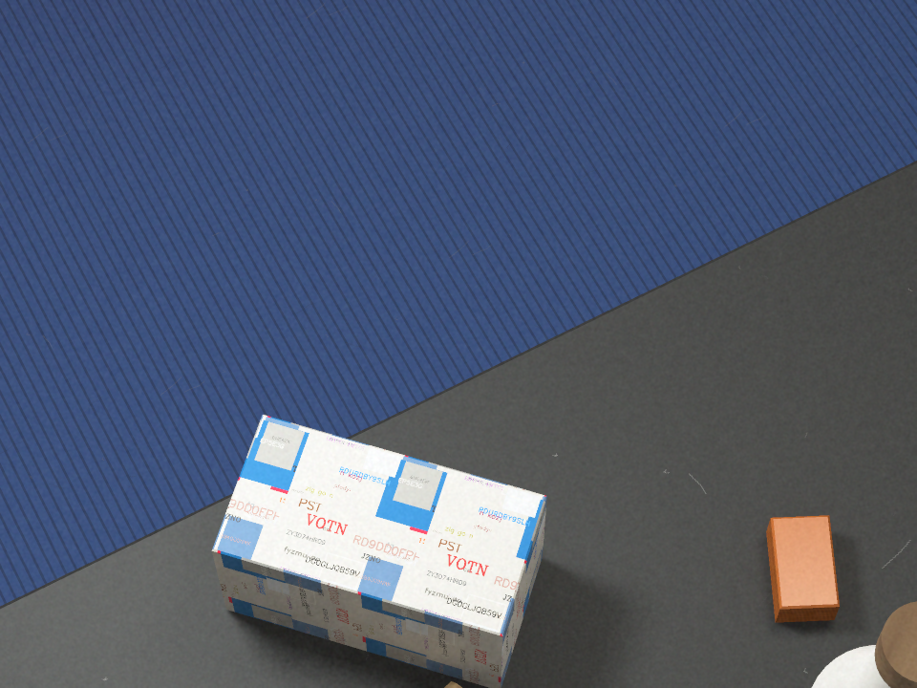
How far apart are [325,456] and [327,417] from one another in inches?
37.10

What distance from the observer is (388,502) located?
1081 mm

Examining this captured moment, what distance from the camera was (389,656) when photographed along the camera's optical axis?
3.704 feet

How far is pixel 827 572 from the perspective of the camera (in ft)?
3.696

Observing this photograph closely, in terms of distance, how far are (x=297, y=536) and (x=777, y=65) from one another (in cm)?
118.5

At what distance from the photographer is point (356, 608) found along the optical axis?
3.550 ft

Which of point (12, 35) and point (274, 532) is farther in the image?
point (12, 35)

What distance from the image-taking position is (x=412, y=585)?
106.5 centimetres

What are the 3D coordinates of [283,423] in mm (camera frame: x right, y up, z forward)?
(-75, -34, 1096)

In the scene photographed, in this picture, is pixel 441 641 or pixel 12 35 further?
pixel 12 35

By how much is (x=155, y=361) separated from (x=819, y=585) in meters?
1.014

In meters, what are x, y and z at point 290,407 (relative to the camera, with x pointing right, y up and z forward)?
(-0.133, -0.050, 2.035)

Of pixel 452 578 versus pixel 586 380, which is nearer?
pixel 452 578

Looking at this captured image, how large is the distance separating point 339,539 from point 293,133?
1.100 m

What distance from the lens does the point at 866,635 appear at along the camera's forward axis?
3.724ft

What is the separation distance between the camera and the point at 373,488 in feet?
3.555

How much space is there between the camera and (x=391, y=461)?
108.9 cm
